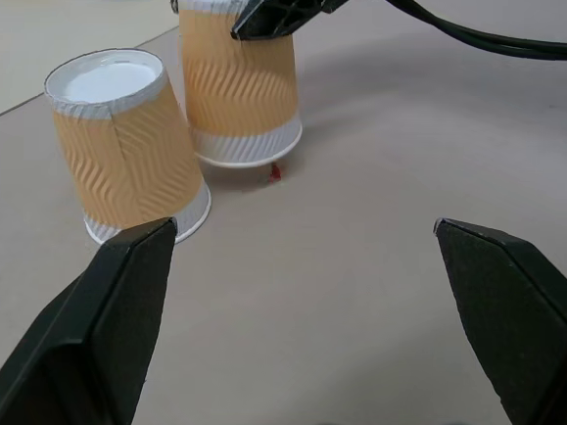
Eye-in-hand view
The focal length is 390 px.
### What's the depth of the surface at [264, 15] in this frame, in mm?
The estimated depth of the surface at [264, 15] from the camera is 174 mm.

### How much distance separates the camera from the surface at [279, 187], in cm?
The surface at [279, 187] is at a depth of 24.6 cm.

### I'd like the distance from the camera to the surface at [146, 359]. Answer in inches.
In camera coordinates, the surface at [146, 359] has a depth of 3.1 in.

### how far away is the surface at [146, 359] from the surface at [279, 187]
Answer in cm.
Between the surface at [279, 187] and the surface at [146, 359], the distance is 17.5 cm.

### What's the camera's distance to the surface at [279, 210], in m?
The surface at [279, 210] is at a depth of 0.232 m.

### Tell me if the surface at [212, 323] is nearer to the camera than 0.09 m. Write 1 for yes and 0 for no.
0

